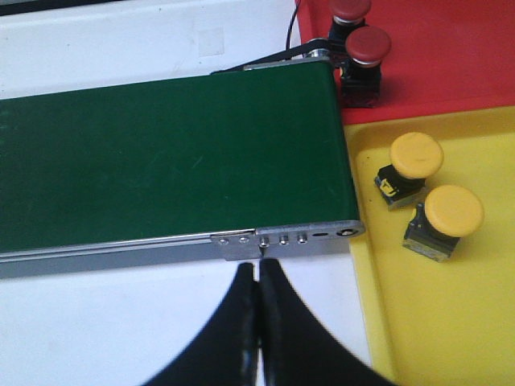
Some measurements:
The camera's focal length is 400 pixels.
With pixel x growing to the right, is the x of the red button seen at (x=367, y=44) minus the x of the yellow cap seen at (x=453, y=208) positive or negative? negative
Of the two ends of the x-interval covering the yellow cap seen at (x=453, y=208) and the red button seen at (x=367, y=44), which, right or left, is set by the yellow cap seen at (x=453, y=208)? right
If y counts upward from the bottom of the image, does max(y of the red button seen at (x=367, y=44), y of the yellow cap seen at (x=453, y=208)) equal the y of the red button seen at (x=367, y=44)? yes
